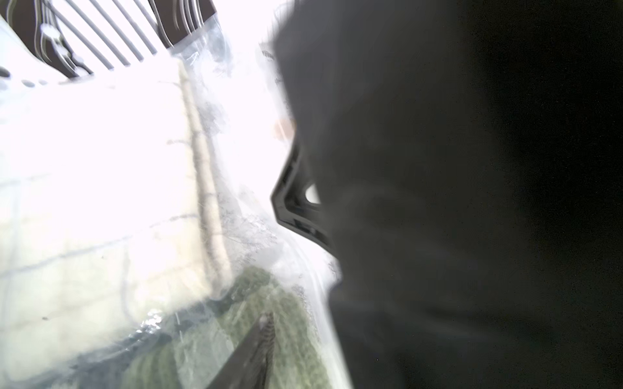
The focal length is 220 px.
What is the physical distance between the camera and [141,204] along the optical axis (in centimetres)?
15.2

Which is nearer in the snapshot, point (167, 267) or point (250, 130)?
point (167, 267)

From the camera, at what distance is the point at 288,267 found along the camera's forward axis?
0.623ft

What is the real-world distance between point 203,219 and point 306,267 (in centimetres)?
9.0

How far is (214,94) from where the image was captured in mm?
252

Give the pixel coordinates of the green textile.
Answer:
(270, 302)

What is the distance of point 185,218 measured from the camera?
0.500 ft

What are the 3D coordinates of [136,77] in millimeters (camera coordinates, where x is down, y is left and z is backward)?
(-99, 160, -196)

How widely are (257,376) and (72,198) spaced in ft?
0.586

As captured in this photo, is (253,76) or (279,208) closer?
(279,208)

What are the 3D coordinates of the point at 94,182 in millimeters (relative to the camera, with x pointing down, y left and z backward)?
(-9, 159, -158)

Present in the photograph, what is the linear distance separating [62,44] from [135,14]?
0.267 ft

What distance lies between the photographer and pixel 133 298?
132 millimetres

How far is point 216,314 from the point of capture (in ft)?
0.435

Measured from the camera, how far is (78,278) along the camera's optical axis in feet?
0.444

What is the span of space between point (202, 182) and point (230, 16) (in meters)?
0.214

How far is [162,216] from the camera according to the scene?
149 mm
